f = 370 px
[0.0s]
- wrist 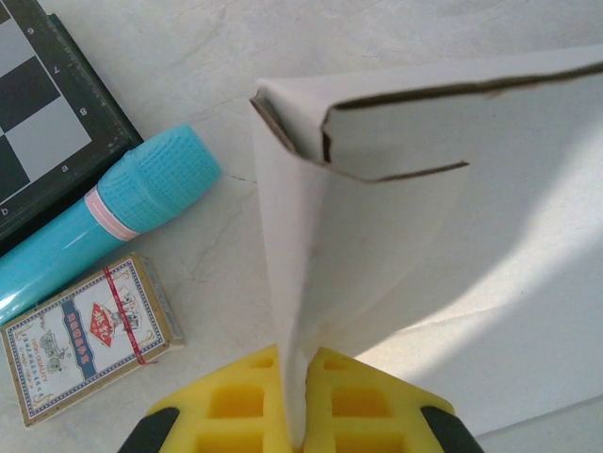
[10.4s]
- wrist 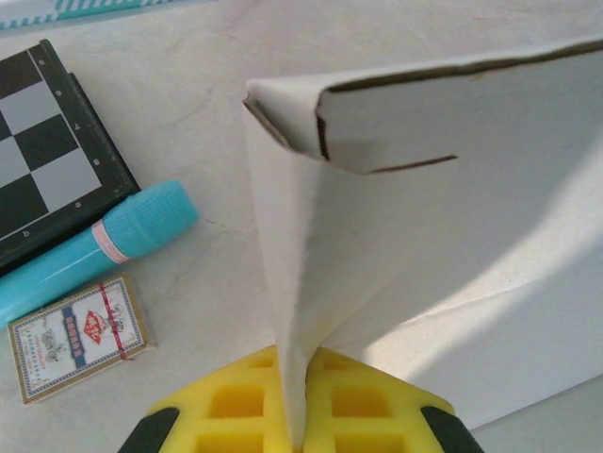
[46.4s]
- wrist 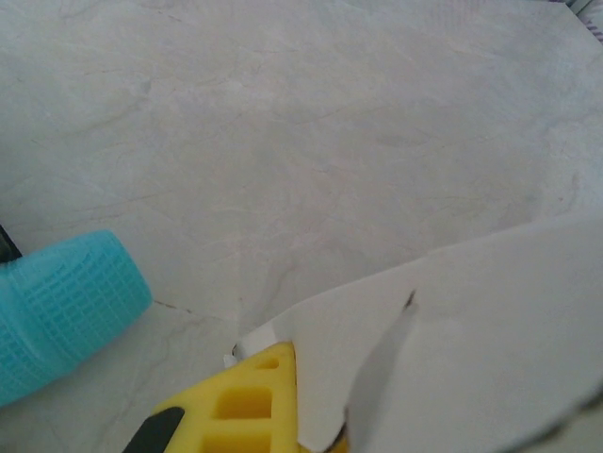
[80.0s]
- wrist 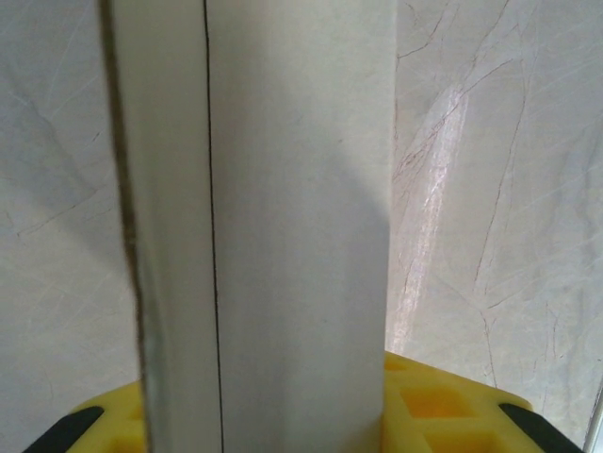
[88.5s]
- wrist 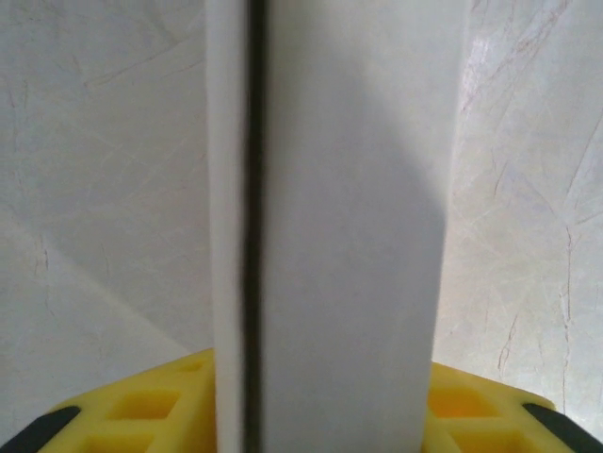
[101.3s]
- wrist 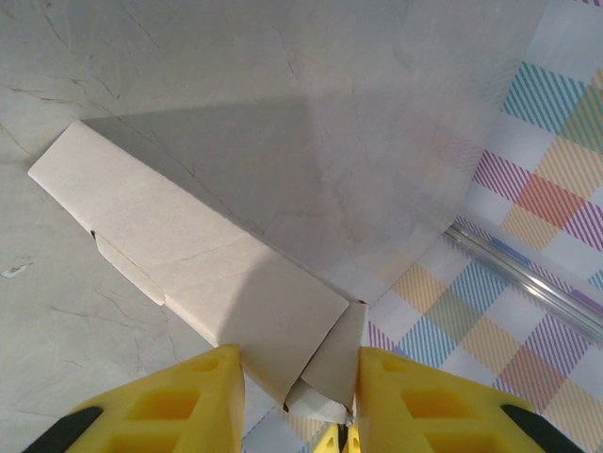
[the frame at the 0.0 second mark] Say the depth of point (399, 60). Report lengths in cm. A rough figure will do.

25 cm

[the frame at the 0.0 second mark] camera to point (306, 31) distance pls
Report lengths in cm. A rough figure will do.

26 cm

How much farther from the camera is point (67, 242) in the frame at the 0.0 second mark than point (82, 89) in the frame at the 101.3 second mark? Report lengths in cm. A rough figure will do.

6 cm

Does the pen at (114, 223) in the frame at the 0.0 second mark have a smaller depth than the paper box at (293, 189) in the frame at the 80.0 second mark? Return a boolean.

false

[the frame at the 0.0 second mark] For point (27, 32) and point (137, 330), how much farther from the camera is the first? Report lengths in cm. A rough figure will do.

4 cm

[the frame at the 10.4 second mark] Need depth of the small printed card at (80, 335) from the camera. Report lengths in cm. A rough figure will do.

26 cm

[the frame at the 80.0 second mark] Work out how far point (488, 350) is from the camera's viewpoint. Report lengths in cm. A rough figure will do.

21 cm

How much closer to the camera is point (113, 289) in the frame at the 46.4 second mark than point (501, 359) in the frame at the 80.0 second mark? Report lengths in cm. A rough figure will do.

8 cm

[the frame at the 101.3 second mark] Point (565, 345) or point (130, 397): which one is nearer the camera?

point (130, 397)

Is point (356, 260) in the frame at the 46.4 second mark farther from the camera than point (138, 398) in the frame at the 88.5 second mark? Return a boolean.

true

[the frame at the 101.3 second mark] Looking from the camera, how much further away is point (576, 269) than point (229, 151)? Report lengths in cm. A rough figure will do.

48 cm

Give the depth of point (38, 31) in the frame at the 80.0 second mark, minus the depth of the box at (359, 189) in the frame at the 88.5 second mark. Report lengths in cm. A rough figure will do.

11 cm

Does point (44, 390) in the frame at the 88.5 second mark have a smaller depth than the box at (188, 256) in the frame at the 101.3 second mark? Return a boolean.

false

